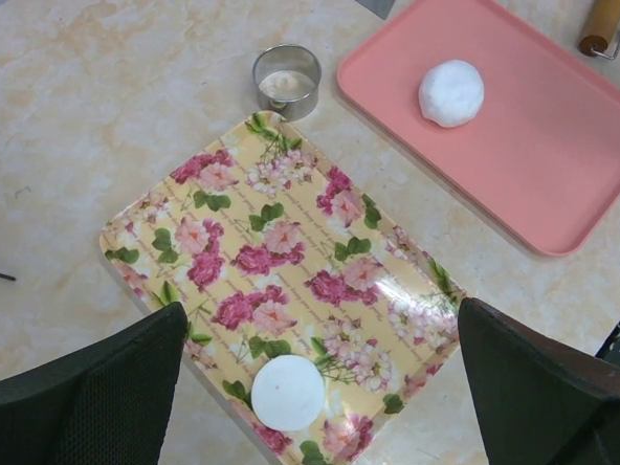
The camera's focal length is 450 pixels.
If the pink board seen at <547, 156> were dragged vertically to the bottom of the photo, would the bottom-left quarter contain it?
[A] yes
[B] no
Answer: [B]
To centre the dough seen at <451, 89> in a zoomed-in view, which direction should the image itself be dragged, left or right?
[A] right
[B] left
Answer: [B]
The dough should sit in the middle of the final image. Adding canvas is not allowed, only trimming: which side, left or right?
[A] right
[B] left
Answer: [B]
